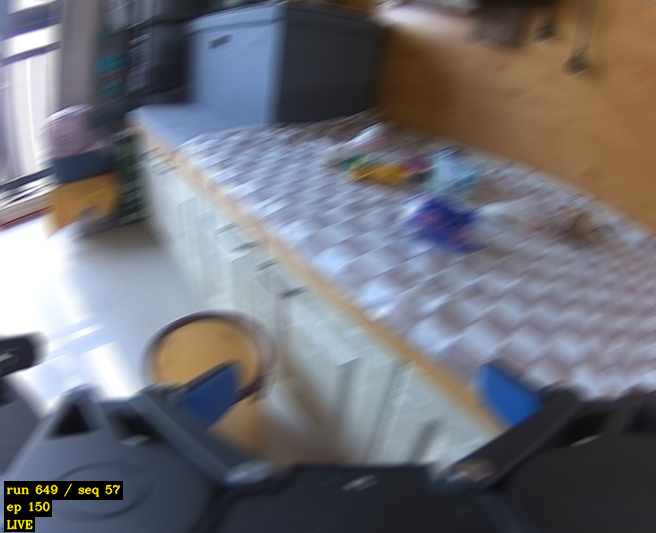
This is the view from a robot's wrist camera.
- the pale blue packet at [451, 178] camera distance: 25 inches.
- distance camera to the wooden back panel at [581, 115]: 25 inches.
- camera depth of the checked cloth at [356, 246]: 19 inches.
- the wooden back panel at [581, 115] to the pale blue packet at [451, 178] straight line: 14 inches.
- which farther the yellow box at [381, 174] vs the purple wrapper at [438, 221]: The yellow box.
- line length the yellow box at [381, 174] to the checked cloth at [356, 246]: 9 inches.
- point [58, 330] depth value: 39 inches.
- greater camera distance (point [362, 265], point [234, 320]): Point [234, 320].
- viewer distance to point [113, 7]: 51 inches.
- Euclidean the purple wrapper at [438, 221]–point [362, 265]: 5 inches.
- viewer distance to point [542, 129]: 28 inches.
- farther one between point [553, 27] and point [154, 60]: Point [154, 60].
